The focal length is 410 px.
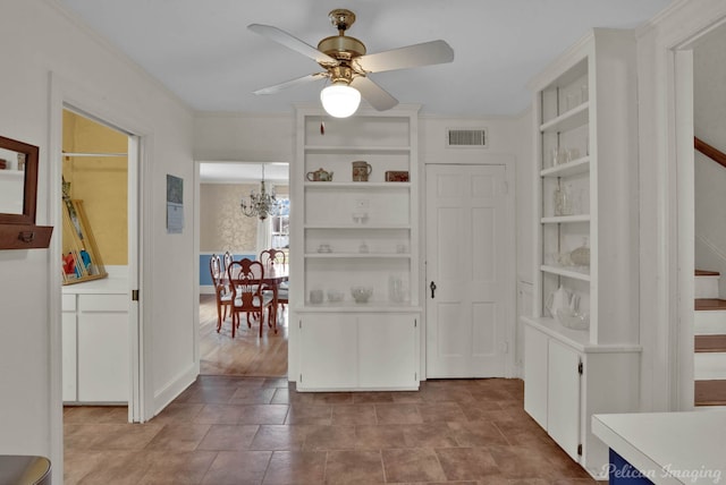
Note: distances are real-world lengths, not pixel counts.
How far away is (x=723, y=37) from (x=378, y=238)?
322 centimetres

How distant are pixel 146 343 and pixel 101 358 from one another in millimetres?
485

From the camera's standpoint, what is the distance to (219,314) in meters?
5.61

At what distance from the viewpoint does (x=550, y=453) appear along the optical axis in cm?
255

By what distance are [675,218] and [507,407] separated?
6.30 feet

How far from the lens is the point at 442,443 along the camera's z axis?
268 cm

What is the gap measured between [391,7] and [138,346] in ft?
9.15

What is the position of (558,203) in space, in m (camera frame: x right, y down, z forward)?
(1.38, -0.28, 2.86)

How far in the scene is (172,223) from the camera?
3408 millimetres

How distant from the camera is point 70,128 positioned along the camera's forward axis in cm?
358

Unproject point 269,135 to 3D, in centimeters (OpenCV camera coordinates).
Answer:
(-89, -102, 388)

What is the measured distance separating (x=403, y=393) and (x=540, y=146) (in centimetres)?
230

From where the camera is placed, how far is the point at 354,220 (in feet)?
12.6

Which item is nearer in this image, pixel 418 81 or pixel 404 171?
pixel 418 81

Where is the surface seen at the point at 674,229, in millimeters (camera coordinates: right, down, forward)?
(1621, -68, 2115)

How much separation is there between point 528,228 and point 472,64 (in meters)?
1.73

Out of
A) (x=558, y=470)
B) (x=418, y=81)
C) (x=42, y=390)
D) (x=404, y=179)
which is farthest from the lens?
(x=404, y=179)

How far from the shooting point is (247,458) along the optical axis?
2.49 metres

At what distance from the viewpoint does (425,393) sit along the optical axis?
11.7 ft

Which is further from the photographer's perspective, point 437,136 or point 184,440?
point 437,136

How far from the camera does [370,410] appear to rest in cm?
319

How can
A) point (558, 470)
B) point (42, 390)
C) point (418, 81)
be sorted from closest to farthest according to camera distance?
point (42, 390) → point (558, 470) → point (418, 81)

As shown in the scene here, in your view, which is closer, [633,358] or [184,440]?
[633,358]
